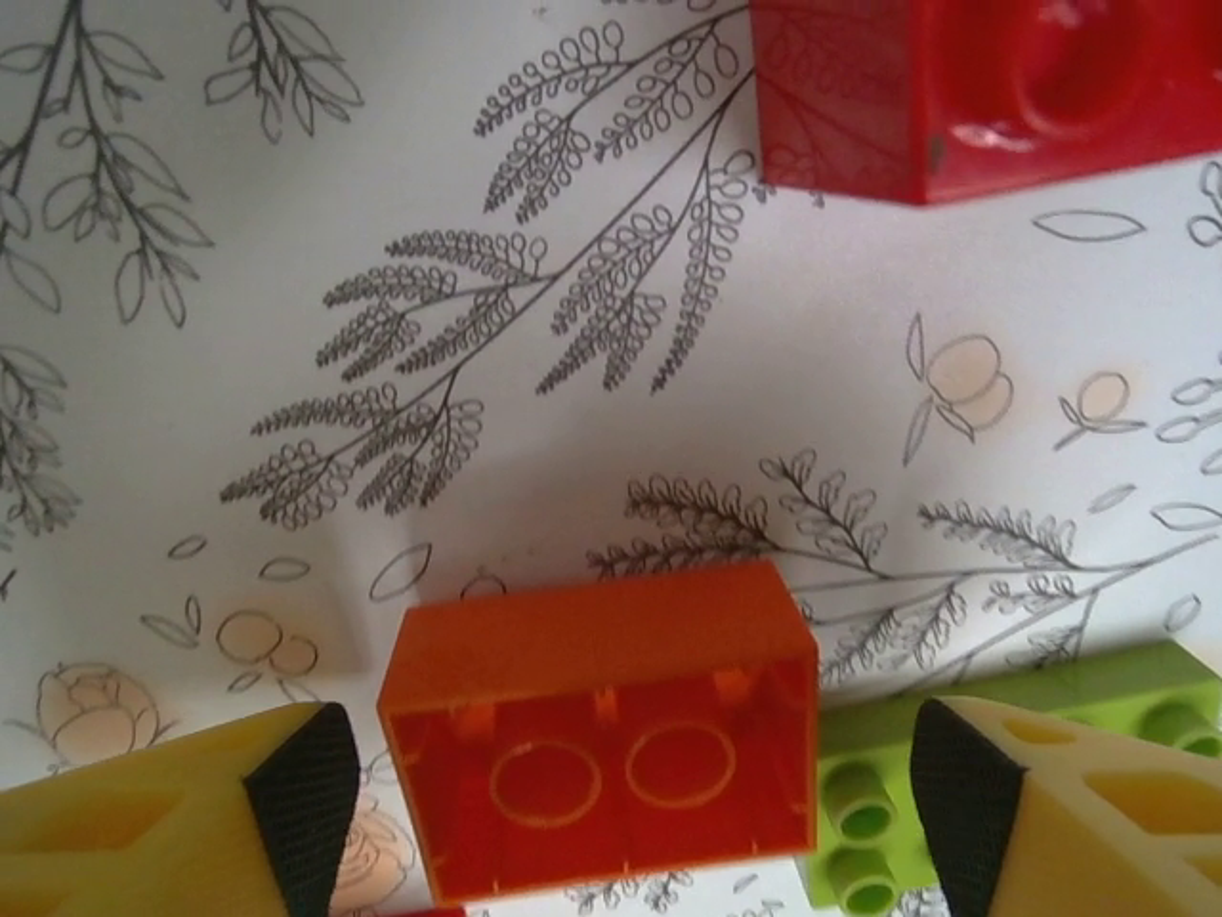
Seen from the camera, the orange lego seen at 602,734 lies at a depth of 0.085 metres.
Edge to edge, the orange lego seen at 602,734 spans 0.047 metres.
